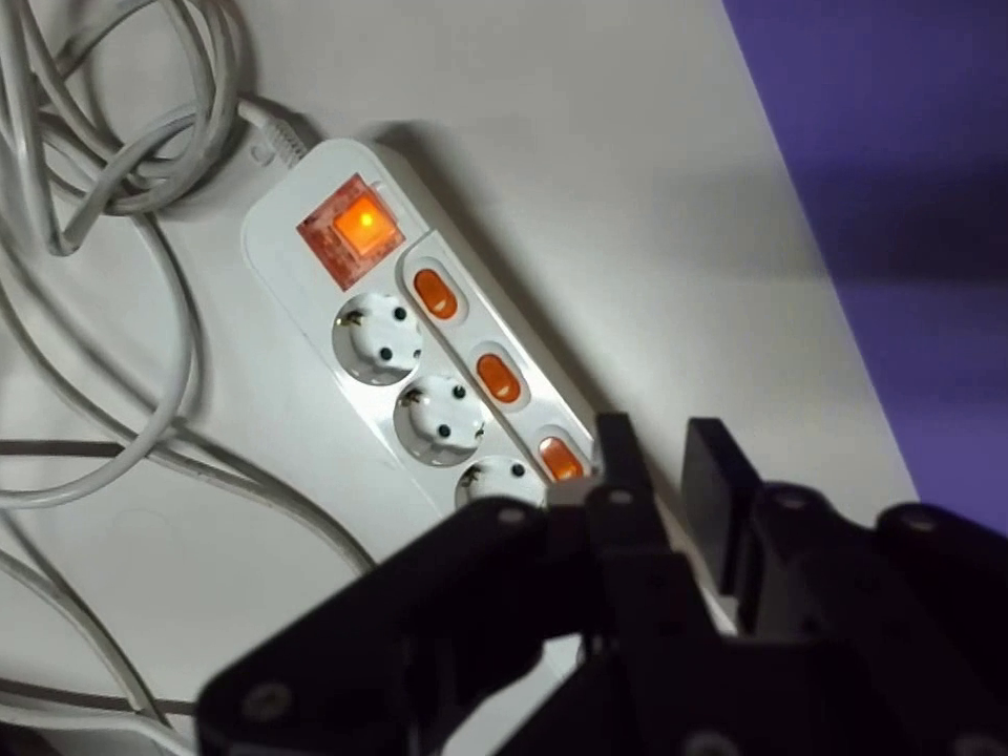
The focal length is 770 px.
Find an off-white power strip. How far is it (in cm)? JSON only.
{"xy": [464, 397], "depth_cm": 31.9}
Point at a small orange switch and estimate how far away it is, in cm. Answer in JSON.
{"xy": [437, 295], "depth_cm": 29.9}
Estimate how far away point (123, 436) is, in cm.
37.3
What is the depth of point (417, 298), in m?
0.303
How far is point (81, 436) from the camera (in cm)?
39.7
